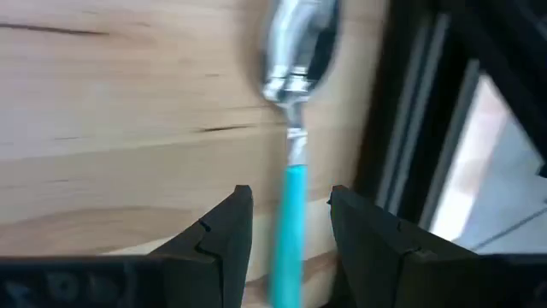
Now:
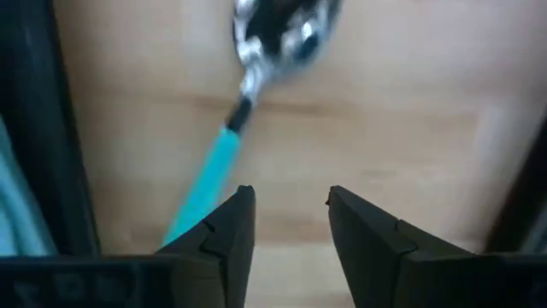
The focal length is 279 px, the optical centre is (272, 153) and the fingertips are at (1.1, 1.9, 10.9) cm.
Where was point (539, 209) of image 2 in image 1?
[387, 145]
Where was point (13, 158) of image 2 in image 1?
out of view
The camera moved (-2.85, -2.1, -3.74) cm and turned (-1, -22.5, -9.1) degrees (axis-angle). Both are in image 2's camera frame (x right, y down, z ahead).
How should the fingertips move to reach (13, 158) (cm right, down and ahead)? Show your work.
Match in image 1: out of view, so can't triangulate
Depth ≈ 11.1 cm
Right of the camera = (x - centre x) × depth / focal length = (13 - 272) × 11.1 / 279 = -10.3 cm
Down from the camera = (y - centre y) × depth / focal length = (158 - 153) × 11.1 / 279 = 0.2 cm
From the fingertips = (right, down, depth) - fingertips = (-10.3, 0.2, 11.1) - (1.1, 1.9, 10.9) = (-11.4, -1.7, 0.2) cm
If I closed now, would that point be between the fingertips? no
